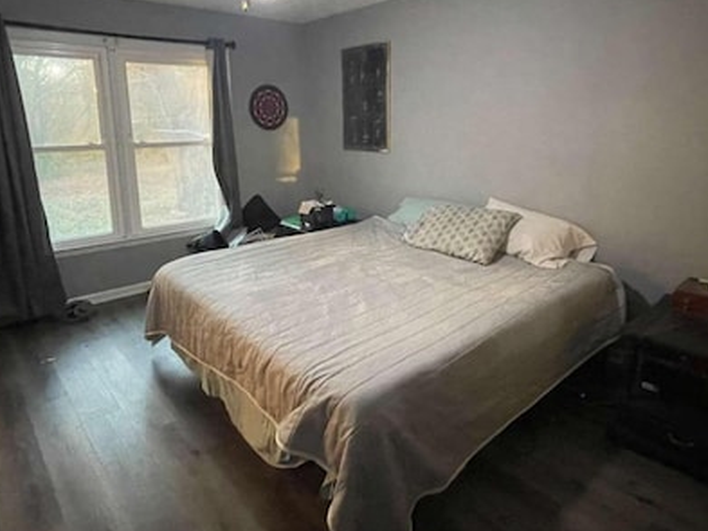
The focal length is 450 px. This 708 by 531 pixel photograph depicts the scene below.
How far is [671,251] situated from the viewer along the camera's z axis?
7.97ft

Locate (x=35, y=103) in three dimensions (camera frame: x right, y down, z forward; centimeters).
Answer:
(-232, -119, 309)

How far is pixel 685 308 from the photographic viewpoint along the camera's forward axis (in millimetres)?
2115

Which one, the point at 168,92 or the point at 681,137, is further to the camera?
the point at 168,92

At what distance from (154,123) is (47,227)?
1.15 m

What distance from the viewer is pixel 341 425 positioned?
4.86 feet

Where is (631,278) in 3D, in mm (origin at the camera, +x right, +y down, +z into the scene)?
(1574, 45, 2609)

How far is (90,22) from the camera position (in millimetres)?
3064

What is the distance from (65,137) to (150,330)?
178 cm

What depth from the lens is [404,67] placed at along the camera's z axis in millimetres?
3390

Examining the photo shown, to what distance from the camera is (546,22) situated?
2.55 m

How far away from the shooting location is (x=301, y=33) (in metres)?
4.17

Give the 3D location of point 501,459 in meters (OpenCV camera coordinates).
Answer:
(0.63, 0.81, 2.08)

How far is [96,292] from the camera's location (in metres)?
3.66

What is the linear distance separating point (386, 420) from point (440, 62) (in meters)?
2.63

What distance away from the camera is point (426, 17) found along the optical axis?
3.13m

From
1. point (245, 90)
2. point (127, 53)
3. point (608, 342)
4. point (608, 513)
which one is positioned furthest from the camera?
point (245, 90)

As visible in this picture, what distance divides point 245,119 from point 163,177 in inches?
35.7

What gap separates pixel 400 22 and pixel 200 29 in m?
1.70

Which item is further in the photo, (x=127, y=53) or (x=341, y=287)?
(x=127, y=53)

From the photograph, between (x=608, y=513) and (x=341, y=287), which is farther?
(x=341, y=287)

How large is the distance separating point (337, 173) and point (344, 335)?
2.77 m

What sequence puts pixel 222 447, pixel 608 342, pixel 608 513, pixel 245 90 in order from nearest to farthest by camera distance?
pixel 608 513 < pixel 222 447 < pixel 608 342 < pixel 245 90
